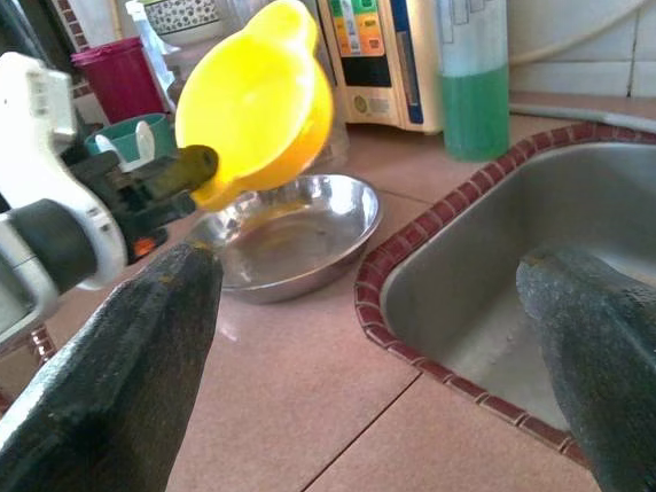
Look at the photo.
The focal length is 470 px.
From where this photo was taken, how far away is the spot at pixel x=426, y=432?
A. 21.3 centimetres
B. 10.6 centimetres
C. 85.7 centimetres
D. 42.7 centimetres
A
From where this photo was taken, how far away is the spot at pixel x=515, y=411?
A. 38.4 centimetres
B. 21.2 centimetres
B
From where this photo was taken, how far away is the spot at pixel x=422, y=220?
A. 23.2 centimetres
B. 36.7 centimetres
B
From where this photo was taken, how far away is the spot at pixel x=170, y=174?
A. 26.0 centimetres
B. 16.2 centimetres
A
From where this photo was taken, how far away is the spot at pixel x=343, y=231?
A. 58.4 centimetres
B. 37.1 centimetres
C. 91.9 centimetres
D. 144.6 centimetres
B
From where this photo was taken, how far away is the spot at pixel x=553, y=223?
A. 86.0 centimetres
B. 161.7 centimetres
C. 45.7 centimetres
C
